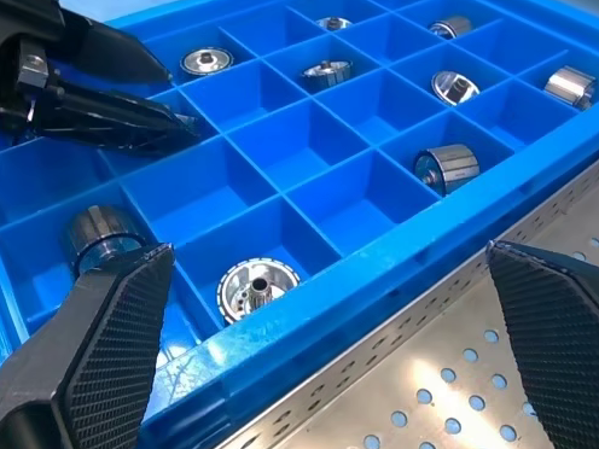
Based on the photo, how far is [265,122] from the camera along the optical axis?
260 millimetres

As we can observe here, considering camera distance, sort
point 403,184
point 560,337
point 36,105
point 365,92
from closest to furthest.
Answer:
point 560,337 → point 36,105 → point 403,184 → point 365,92

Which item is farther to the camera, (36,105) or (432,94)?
(432,94)

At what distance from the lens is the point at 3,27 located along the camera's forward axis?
0.569ft

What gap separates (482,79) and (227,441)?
0.27 m

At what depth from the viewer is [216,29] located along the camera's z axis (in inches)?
12.54

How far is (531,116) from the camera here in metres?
0.29

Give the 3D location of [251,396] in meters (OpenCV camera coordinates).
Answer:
(-0.017, 0.061, 0.170)

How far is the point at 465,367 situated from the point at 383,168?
0.336 feet

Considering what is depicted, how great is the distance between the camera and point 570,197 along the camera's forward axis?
10.18 inches

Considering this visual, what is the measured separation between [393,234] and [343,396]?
7.1 centimetres

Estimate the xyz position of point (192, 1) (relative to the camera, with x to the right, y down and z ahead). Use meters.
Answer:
(-0.070, -0.145, 0.300)

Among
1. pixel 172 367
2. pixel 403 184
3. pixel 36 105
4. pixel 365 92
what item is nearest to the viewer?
pixel 172 367

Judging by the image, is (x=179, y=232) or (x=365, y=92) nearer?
(x=179, y=232)

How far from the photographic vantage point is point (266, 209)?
0.22 meters

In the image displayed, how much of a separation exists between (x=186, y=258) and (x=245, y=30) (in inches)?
7.92

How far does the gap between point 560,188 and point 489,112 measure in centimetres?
8.2

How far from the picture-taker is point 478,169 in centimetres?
25.1

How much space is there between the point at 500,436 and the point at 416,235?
0.285 ft

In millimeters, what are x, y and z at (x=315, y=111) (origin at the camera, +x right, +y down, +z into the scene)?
(9, -65, 273)

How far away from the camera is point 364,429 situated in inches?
7.59

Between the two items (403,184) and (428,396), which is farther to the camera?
(403,184)

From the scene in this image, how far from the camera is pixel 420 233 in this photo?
0.19 meters
